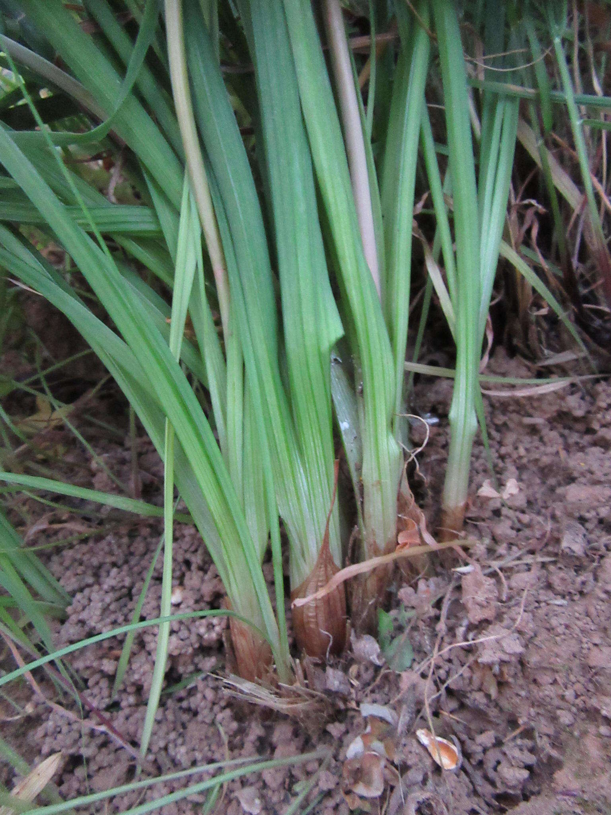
(1) Estimate the camera's range to the plant base bulb seen at 320,611. Round it.
Solution: 0.17 meters
